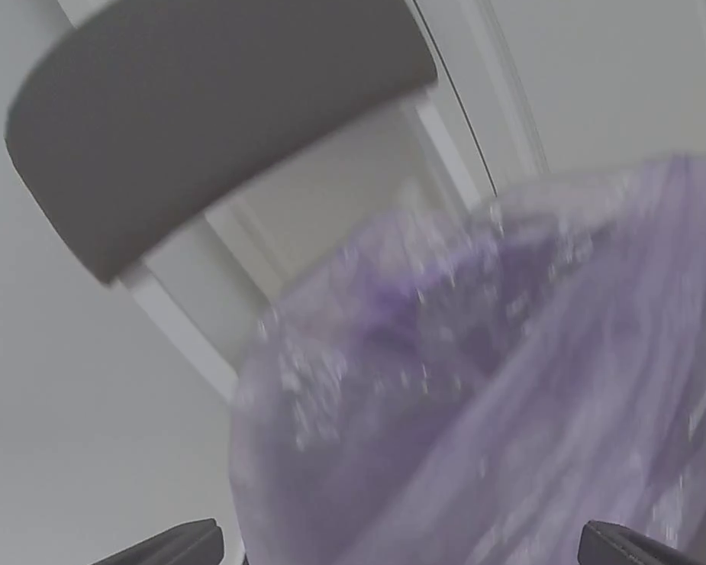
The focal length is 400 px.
[request] ok so the spot at pixel [412, 69] and the spot at pixel [413, 250], which one is further away from the camera in this shot
A) the spot at pixel [412, 69]
B) the spot at pixel [413, 250]
[reply] A) the spot at pixel [412, 69]
[request] ok so the spot at pixel [678, 170] and the spot at pixel [198, 9], which one is further away from the camera in this shot
A) the spot at pixel [678, 170]
B) the spot at pixel [198, 9]
[reply] B) the spot at pixel [198, 9]
[request] What's the range from the camera to the spot at pixel [473, 266]?
A) 28 millimetres
B) 133 millimetres
C) 287 millimetres
D) 61 millimetres
[reply] C) 287 millimetres
[request] is the spot at pixel [204, 33] further away than 200 millimetres from cam
A) No
B) Yes
[reply] B) Yes
[request] What depth does the camera see the spot at pixel [86, 28] at?
A) 67 millimetres
B) 256 millimetres
C) 131 millimetres
[reply] B) 256 millimetres
[request] How much is the distance from the spot at pixel [86, 28] to the spot at pixel [678, 170]?
A) 823 millimetres
B) 464 millimetres
[reply] B) 464 millimetres
